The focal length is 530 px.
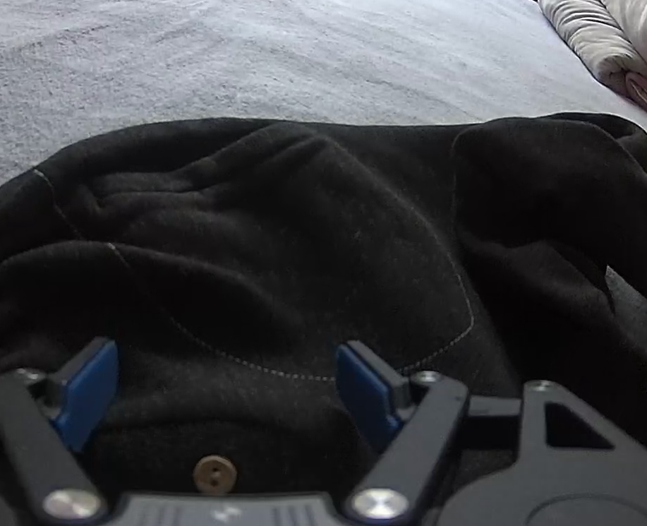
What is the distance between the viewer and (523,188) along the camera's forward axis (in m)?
0.23

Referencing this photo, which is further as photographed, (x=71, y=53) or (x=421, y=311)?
(x=71, y=53)

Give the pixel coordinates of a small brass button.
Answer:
(215,474)

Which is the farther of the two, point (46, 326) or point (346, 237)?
point (346, 237)

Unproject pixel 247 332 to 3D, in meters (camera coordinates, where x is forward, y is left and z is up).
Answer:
(0.156, 0.022, -0.021)

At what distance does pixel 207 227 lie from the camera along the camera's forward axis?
0.564 feet

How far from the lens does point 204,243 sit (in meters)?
0.17

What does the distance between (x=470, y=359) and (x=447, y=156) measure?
103mm

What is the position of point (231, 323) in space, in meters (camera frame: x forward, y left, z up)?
(0.155, 0.027, -0.018)

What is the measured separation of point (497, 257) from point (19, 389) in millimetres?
183

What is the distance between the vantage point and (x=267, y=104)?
1.133 feet

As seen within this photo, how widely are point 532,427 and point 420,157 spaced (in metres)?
0.17

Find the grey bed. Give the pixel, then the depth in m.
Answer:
[18,46], 0.316 m

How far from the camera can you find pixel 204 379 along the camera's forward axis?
145 millimetres

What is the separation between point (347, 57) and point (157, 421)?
414 mm

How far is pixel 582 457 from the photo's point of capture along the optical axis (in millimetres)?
73

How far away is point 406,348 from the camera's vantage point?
177 mm

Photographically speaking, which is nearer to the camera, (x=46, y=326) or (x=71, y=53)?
(x=46, y=326)

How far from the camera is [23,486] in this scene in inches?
2.36
